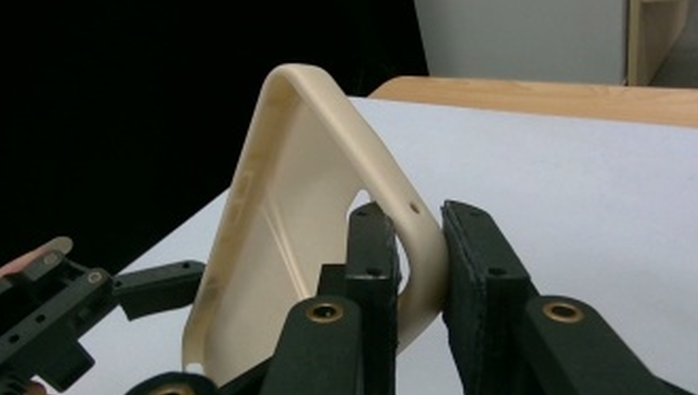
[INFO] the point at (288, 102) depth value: 14.1 cm
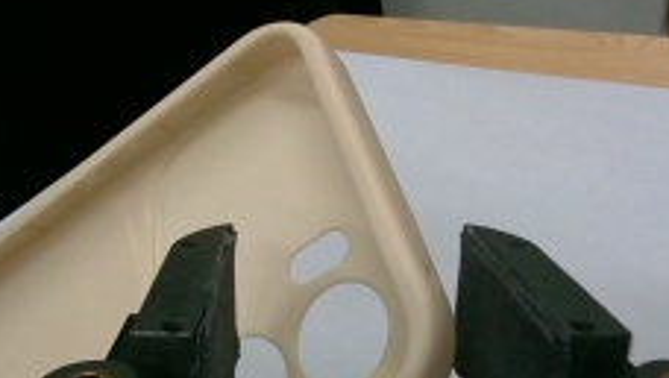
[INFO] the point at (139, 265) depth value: 15.1 cm
